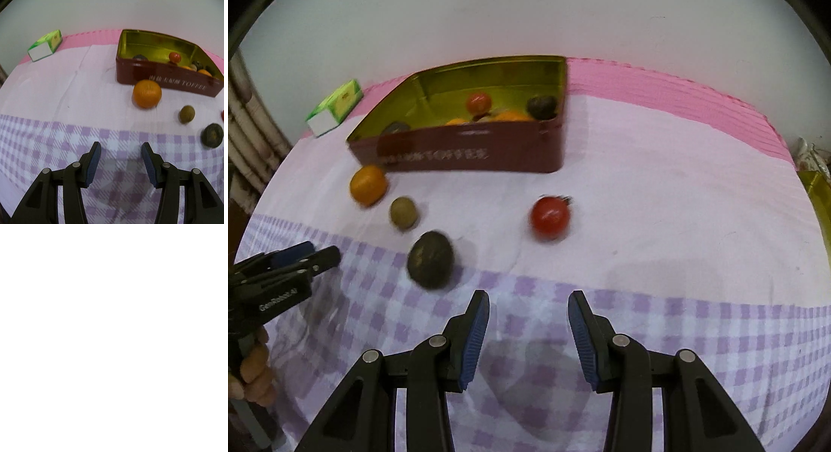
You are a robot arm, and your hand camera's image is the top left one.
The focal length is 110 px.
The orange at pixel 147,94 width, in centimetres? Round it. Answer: About 4 centimetres.
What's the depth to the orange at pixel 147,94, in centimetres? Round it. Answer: Roughly 13 centimetres.
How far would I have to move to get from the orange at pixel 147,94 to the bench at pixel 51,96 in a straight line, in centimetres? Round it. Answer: Close to 16 centimetres.
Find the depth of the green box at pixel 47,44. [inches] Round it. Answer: About 8 inches from the camera.
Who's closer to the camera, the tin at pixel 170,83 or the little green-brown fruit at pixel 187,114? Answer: The closer one is the little green-brown fruit.
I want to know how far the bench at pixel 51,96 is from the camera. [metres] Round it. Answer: Its depth is about 0.16 metres.
